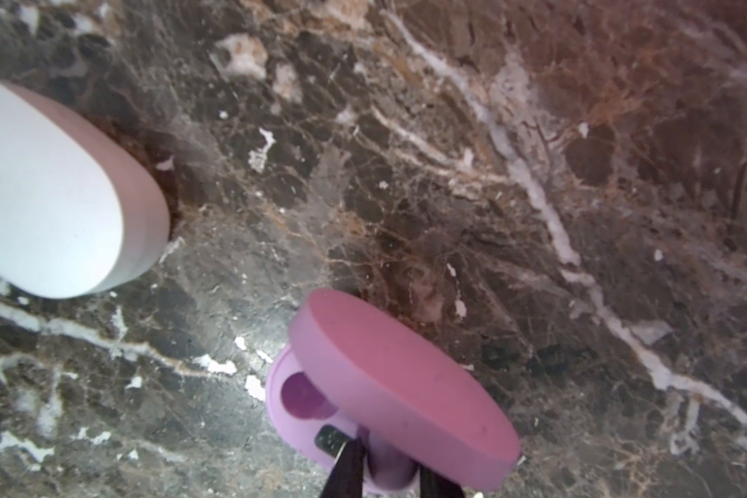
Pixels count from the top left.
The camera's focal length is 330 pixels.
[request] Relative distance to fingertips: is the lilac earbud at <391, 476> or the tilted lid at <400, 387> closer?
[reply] lilac earbud
